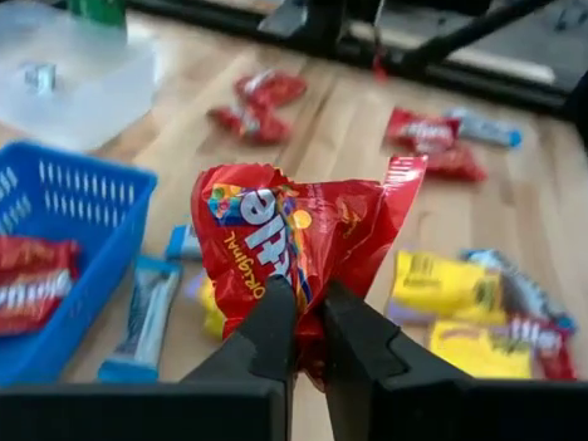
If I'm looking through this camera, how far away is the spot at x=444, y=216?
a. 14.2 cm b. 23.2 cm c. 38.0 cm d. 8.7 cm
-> c. 38.0 cm
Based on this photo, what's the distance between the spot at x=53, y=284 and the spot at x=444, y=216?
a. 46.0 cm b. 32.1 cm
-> b. 32.1 cm
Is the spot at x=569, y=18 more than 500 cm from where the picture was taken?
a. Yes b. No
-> b. No
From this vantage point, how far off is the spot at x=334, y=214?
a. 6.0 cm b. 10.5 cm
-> b. 10.5 cm
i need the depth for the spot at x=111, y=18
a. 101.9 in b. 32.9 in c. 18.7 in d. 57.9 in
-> c. 18.7 in
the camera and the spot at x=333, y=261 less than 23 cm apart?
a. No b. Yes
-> b. Yes
